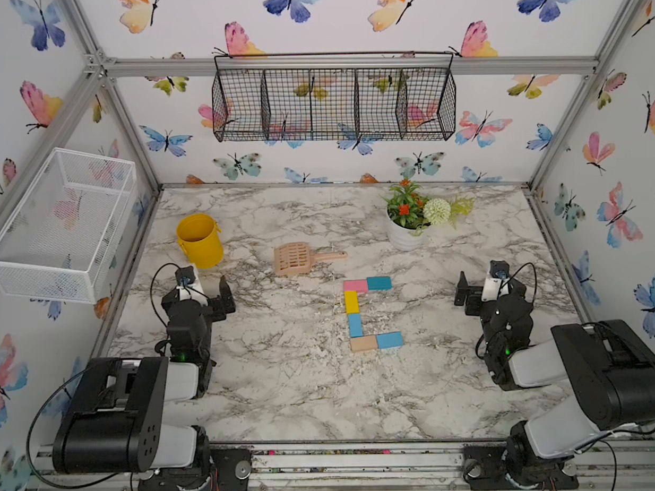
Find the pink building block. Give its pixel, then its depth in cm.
(359, 286), 100.6 cm
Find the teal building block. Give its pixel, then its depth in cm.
(374, 283), 101.0 cm
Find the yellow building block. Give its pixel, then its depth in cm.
(351, 303), 97.2 cm
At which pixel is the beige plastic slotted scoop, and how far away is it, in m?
(291, 259), 1.050 m
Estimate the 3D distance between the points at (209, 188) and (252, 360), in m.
0.573
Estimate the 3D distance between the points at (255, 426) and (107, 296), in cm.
53.0
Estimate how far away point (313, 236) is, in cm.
111.8
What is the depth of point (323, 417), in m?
0.821
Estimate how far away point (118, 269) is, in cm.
108.7
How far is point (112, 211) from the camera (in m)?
0.697
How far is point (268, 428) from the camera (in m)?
0.809
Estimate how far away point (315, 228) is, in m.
1.134
